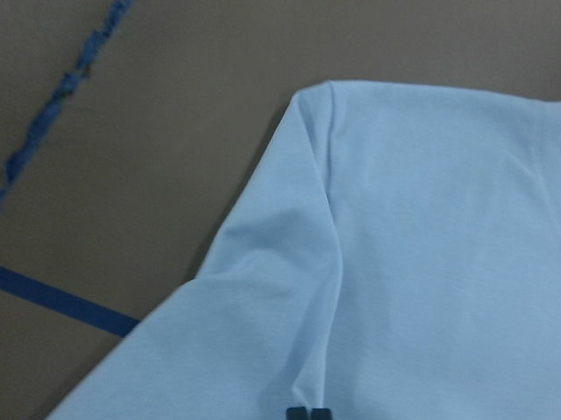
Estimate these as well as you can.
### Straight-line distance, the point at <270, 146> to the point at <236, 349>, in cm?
Roughly 11.2 cm in a straight line.

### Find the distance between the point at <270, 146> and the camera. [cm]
It's 23.5 cm away.

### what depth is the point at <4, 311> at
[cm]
Approximately 19.8 cm.

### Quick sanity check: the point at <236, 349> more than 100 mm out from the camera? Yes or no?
Yes

